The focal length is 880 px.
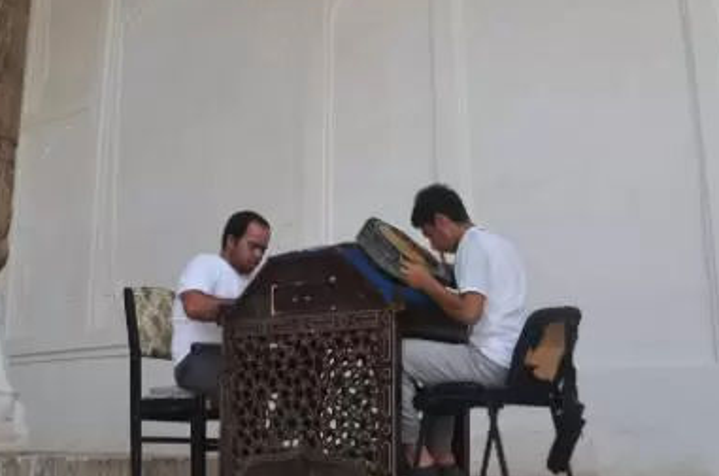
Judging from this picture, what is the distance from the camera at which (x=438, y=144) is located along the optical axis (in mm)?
5560

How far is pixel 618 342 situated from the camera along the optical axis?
4747mm

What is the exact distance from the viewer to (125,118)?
741 cm

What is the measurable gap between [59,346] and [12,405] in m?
2.80

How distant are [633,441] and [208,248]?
3.39 metres

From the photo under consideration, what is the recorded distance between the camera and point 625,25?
504cm

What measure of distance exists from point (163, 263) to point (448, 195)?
4336mm

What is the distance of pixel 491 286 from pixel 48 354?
553 cm

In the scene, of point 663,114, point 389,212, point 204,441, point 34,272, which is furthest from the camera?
point 34,272

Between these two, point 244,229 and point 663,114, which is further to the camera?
point 663,114

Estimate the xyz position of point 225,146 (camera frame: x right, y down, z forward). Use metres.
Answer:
(-1.01, -0.69, 6.62)

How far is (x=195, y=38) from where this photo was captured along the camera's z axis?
23.3 feet

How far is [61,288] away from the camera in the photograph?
7474 mm

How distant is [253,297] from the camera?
9.25 feet

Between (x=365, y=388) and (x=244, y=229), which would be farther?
(x=244, y=229)

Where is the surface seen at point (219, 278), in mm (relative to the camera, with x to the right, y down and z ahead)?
(-527, 153, 3308)

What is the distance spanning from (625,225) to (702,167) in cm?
50

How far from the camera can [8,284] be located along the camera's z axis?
7854mm

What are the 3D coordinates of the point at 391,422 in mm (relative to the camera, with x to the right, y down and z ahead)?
(90, 518, 2458)

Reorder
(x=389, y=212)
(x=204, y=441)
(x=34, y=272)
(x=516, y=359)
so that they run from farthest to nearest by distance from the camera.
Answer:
(x=34, y=272) > (x=389, y=212) > (x=204, y=441) > (x=516, y=359)

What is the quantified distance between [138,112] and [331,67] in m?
1.98

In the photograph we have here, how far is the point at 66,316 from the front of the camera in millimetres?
7347

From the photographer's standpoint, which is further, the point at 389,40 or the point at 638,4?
the point at 389,40
